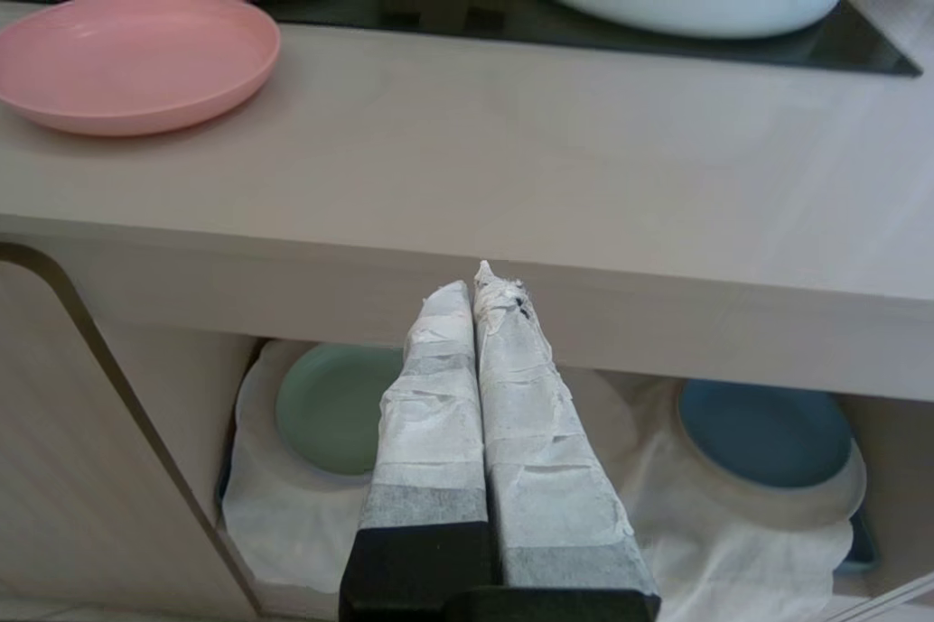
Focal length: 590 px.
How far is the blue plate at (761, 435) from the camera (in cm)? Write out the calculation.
Physical size ≈ 19.9 cm
Endpoints: (683, 428), (850, 445)
Apparent size = √((850 - 683)² + (445 - 428)²) = 168 px
Depth = focal length · physical size / apparent size = 590 · 19.9 / 168 = 69.9 cm
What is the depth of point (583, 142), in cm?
39.2
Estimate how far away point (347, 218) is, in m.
0.324
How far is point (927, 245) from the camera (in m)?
0.338
